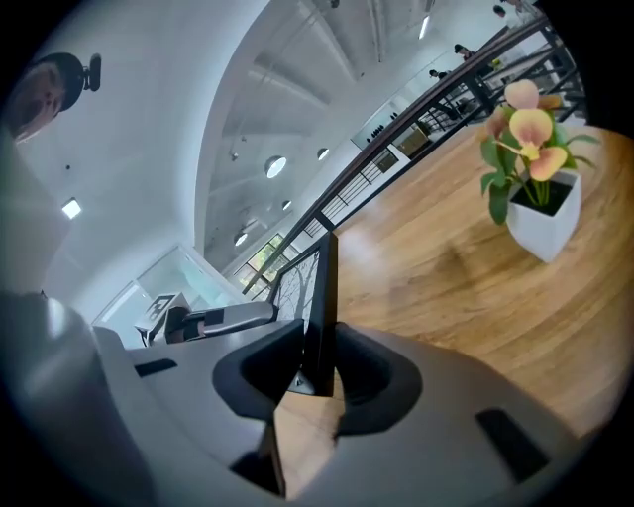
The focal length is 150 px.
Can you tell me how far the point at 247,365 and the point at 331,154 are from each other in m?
6.306

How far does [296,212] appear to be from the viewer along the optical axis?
6726mm

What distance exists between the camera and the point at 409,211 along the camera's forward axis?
1.185 feet

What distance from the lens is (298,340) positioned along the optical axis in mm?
97

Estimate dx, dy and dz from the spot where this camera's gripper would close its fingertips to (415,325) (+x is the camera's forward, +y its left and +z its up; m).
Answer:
(0.047, -0.125, -0.041)

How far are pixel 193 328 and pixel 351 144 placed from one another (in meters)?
6.253

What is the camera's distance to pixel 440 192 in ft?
0.965

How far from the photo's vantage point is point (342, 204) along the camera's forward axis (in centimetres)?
604.5

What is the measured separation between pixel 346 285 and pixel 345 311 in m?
0.083

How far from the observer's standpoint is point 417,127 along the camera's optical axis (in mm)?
3479

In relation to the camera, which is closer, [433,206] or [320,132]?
[433,206]

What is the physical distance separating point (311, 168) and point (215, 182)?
3628 mm

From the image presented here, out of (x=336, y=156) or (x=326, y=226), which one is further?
(x=336, y=156)

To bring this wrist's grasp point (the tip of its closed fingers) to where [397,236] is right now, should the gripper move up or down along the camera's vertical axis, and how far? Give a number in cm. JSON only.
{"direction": "up", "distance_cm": 8.4}

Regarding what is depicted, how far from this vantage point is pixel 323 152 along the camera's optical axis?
481.6 cm

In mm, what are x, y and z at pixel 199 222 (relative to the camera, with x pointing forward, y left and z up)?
(1826, 1739, 392)

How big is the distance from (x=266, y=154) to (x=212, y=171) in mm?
3212

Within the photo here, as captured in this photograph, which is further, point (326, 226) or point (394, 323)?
point (326, 226)

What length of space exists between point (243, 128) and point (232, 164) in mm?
956

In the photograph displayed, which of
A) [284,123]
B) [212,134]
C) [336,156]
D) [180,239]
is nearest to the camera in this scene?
[212,134]

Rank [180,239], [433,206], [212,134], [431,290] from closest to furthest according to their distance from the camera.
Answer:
1. [431,290]
2. [433,206]
3. [212,134]
4. [180,239]

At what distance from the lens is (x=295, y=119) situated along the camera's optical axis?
3490 mm

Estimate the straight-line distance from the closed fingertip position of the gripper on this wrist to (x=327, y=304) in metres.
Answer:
0.018

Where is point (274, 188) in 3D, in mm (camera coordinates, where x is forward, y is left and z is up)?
(5476, 1719, 2363)

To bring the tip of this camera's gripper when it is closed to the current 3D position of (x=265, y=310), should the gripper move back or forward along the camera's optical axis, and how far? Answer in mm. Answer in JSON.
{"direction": "forward", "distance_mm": 44}

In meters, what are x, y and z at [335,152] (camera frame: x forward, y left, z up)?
(5.088, -0.616, 3.647)

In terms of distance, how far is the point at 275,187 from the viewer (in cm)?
545.2
